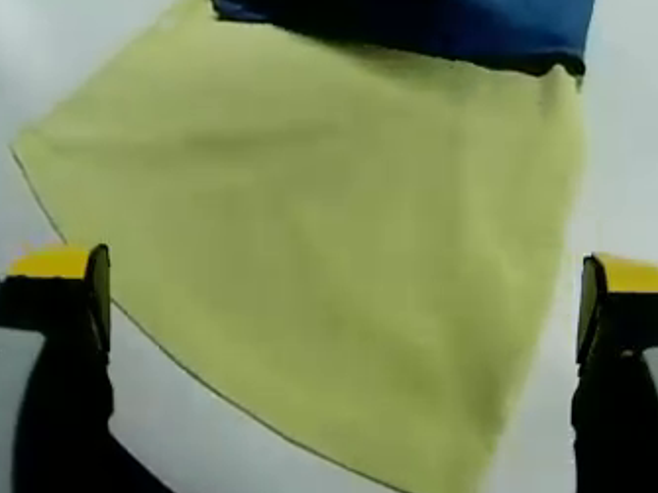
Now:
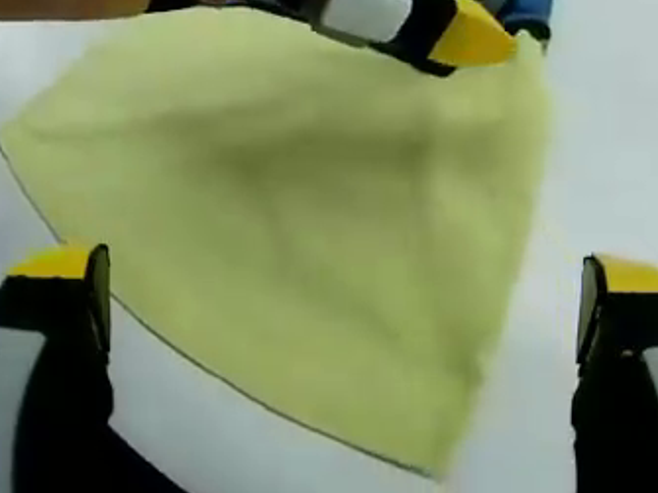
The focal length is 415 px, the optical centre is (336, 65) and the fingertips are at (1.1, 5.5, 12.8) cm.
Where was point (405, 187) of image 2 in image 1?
[430, 214]
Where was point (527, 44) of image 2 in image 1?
[562, 79]
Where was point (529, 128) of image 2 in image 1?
[560, 165]
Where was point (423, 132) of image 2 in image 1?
[451, 159]
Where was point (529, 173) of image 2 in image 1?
[558, 210]
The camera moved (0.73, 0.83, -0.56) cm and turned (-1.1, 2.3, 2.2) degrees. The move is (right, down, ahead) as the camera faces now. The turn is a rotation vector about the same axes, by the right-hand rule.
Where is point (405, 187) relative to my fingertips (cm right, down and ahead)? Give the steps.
Same point in image 1: (430, 214)
Lens distortion: too large to triangulate
Estimated depth ≈ 18.5 cm
Right of the camera ≈ 3.2 cm
Down from the camera ≈ 5.7 cm
From the fingertips = (right, down, depth) - fingertips = (3.2, 5.7, 18.5) - (1.1, 5.5, 12.8) = (2.1, 0.2, 5.7) cm
Is that point where the fingertips would close? no
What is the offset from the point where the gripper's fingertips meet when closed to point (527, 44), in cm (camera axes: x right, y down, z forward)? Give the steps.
Same point in image 1: (562, 79)
Lens distortion: too large to triangulate
Estimated depth ≈ 23.3 cm
Right of the camera ≈ 11.6 cm
Down from the camera ≈ -1.3 cm
From the fingertips = (right, down, depth) - fingertips = (11.6, -1.3, 23.3) - (1.1, 5.5, 12.8) = (10.5, -6.8, 10.5) cm
Is that point where the fingertips would close? no
